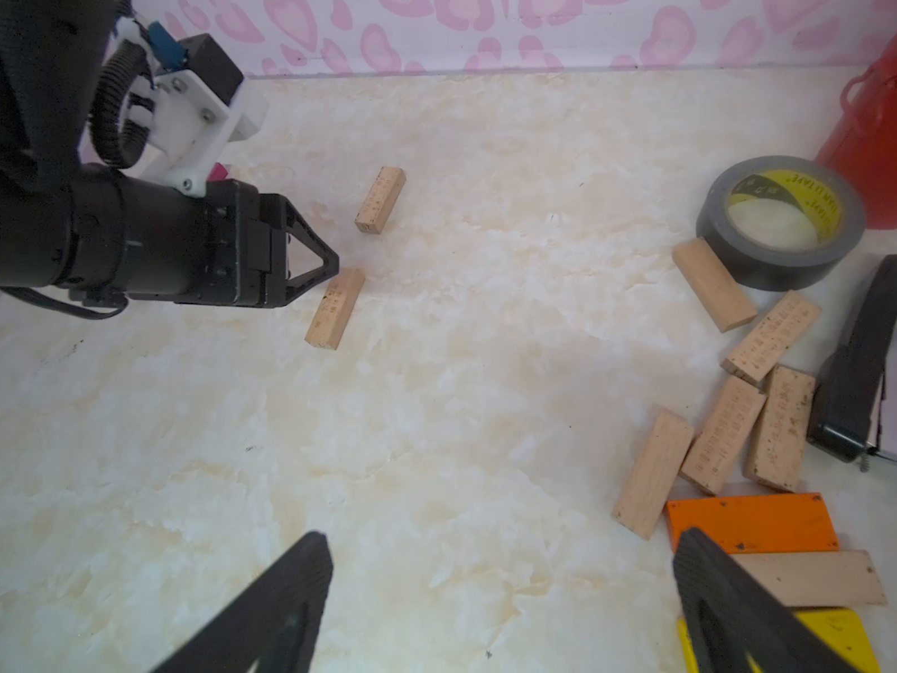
If the camera image were accidentally flipped horizontally twice, which side of the gripper would the plain wood block near (729, 307) be on, right or left?
a) right
b) left
-> a
Viewed upside down, would the black stapler look higher in the photo than the yellow block near (833, 625)?
a) yes
b) no
-> b
To stop the black stapler from being pushed sideways into the orange block near (755, 524), which side of the black stapler should a stopper go on, right or left, as the camera sees it?
a) left
b) right
-> a
In a 1x2 grid whose cells are indexed by increasing x, which cell contains the black stapler, column 1 or column 0?
a) column 0
b) column 1
-> b
If a scanner read this picture from top to bottom, which of the yellow block near (833, 625) or the black stapler would get scanned first?
a) the yellow block
b) the black stapler
-> b
When rendering a z-buffer whose values increase with distance from the camera, which has the smaller value, the yellow block near (833, 625) or the plain wood block near (729, 307)?
a) the plain wood block
b) the yellow block
-> b
